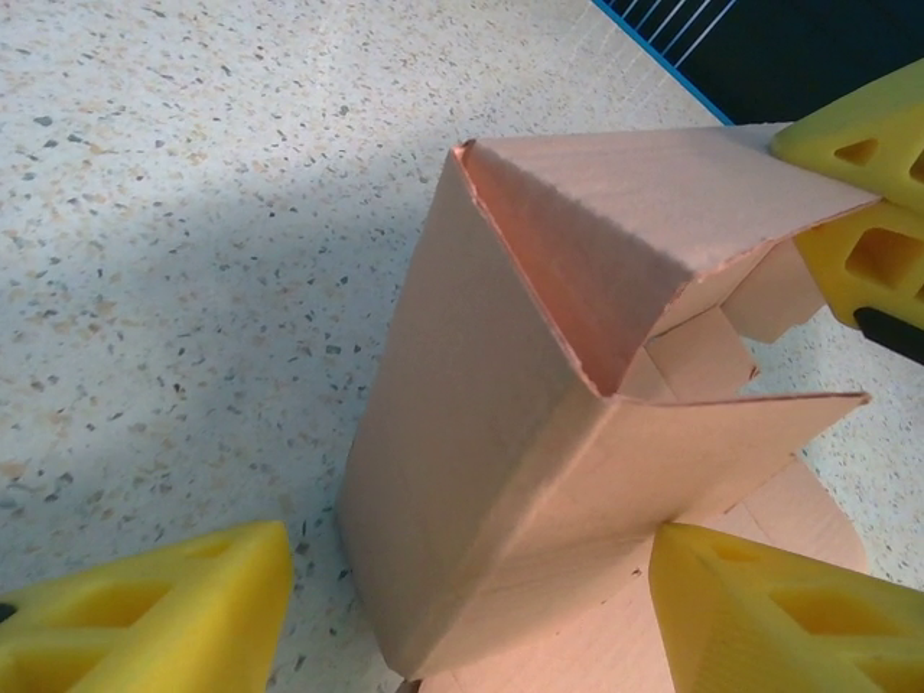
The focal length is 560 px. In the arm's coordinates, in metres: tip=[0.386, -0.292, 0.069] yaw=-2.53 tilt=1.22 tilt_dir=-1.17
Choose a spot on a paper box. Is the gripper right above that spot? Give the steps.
Paper box: at (491, 435)
Going straight down, the gripper lands at: (469, 552)
Error right in the picture: about -0.012 m, after correcting for the viewing angle (in raw pixels, the point is right of the landing spot)
Error up in the picture: about 0.004 m
Picture right, in the arm's axes = (cos(yaw), sin(yaw)) = (cos(-2.53), sin(-2.53)) = (-0.819, -0.574)
Picture up, in the arm's axes = (-sin(yaw), cos(yaw)) = (0.574, -0.819)
Move = error right * picture right + error up * picture up = -0.012 * (-0.819, -0.574) + 0.004 * (0.574, -0.819) = (0.012, 0.004) m
New position = tip + move = (0.386, -0.292) + (0.012, 0.004) = (0.398, -0.288) m
Length of the move = sqrt(0.012^2 + 0.004^2) = 0.013 m
Lined up (within 0.02 m)? 0.013 < 0.02, so yes
